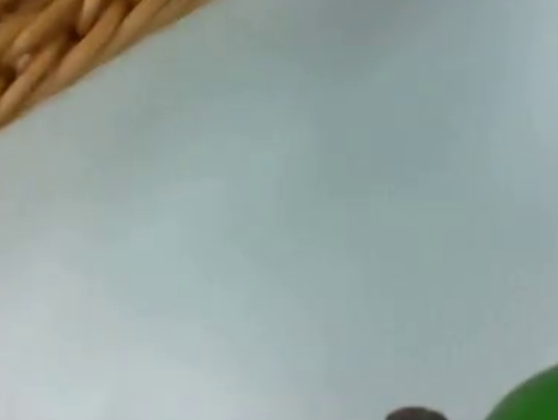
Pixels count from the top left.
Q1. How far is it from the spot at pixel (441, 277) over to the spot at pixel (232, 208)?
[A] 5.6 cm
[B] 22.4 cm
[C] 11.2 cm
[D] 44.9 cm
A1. [A]

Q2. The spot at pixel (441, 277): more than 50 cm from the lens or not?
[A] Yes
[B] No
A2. [B]

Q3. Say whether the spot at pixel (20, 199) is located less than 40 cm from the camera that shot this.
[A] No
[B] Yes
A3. [B]

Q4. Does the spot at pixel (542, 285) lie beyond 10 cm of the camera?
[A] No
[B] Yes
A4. [B]

